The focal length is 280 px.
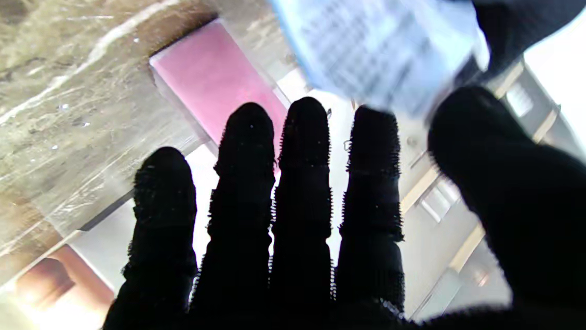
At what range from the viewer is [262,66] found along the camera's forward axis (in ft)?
1.192

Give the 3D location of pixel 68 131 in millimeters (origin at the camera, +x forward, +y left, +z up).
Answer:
(177, 140, 21)

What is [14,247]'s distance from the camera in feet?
0.973

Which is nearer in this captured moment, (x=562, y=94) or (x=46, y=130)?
(x=46, y=130)

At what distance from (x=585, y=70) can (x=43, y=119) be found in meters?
1.286

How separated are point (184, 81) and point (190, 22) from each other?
0.114 feet

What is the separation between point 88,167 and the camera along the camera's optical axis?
0.255 m

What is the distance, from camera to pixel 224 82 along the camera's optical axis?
0.599ft

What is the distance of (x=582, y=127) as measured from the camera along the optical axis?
3.169 feet

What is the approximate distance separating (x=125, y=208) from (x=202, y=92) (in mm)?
483

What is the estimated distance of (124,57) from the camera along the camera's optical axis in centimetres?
14.9

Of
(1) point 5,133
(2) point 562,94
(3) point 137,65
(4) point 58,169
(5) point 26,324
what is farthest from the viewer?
(2) point 562,94

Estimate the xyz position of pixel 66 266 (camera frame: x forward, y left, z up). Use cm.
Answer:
(51.3, 40.6, -18.2)

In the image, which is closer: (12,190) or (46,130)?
(46,130)

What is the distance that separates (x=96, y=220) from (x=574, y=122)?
1414 mm

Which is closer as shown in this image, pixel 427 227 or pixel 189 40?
pixel 189 40

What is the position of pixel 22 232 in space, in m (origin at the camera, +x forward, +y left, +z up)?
(0.277, 0.264, -0.066)

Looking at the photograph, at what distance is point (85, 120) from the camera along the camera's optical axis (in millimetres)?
180

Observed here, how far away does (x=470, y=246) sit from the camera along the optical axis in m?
0.750

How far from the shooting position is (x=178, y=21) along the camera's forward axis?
6.04 inches

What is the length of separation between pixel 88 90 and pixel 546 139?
3.912 feet

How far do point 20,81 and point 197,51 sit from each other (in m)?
0.088

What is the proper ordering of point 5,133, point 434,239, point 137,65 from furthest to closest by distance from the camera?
point 434,239 → point 137,65 → point 5,133
